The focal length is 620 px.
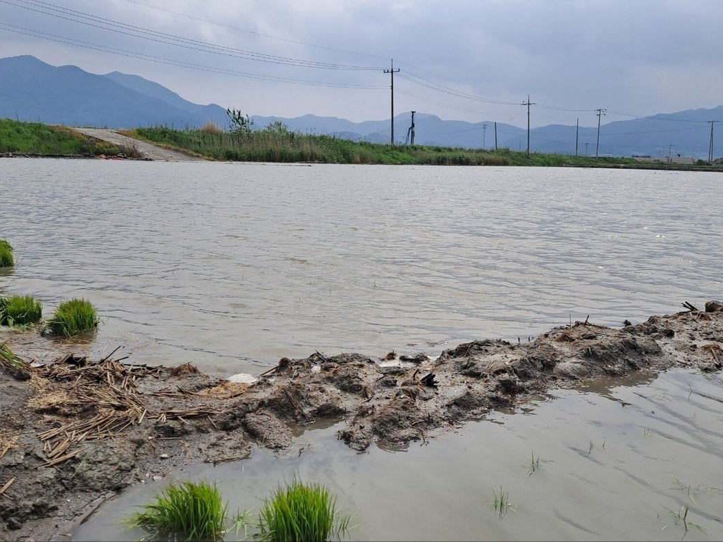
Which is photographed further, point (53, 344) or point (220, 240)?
point (220, 240)

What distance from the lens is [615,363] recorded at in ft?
18.7

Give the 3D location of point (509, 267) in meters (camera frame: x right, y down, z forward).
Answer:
(2.85, -0.07, 11.72)

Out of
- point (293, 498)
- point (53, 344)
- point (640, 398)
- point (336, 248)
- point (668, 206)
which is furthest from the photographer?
point (668, 206)

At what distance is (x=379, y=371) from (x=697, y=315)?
4309 millimetres

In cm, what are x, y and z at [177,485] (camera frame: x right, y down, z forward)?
(-107, 126, 369)

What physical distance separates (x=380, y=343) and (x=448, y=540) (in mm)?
3790

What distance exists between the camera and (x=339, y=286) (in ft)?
32.4

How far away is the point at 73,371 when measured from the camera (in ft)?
16.6

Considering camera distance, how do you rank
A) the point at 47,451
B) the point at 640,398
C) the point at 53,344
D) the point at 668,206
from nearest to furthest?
the point at 47,451, the point at 640,398, the point at 53,344, the point at 668,206

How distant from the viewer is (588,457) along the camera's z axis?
4.07m

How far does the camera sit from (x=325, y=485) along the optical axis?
3721mm

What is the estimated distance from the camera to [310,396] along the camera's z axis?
15.7 feet

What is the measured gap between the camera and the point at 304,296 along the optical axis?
9206 millimetres

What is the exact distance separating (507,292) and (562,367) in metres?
4.10

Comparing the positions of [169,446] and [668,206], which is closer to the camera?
[169,446]

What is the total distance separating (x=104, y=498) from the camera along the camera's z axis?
11.8 feet

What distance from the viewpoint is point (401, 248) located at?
13736mm

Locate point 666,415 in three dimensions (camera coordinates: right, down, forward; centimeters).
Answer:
(240, 113, 471)

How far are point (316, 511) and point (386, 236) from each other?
1272 cm

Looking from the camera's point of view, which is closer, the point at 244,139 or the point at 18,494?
the point at 18,494

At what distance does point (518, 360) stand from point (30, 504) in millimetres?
3821

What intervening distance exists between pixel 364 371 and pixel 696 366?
319 centimetres
